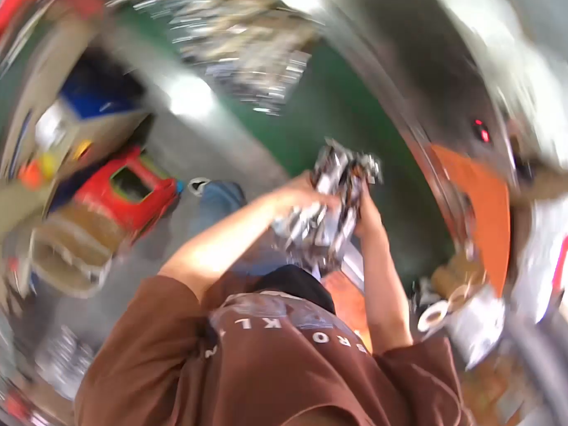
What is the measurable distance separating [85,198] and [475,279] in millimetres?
1477

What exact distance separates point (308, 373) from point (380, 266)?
13.62 inches

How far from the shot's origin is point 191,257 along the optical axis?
0.340 m

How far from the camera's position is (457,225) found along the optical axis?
2.515 feet

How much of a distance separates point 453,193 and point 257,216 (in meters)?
0.670

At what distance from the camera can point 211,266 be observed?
0.349 metres

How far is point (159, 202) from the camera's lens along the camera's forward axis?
1020 mm

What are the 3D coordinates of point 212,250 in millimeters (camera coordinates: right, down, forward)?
(-106, 56, 367)

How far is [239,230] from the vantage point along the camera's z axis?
406 millimetres

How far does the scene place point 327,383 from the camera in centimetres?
16.8

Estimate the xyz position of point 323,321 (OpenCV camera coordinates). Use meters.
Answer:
(0.049, 0.128, 0.281)

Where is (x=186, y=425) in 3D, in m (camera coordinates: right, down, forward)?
(-0.064, 0.146, 0.118)

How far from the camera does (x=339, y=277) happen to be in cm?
78.6

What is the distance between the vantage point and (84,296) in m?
0.581

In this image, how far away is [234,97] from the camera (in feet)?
1.668
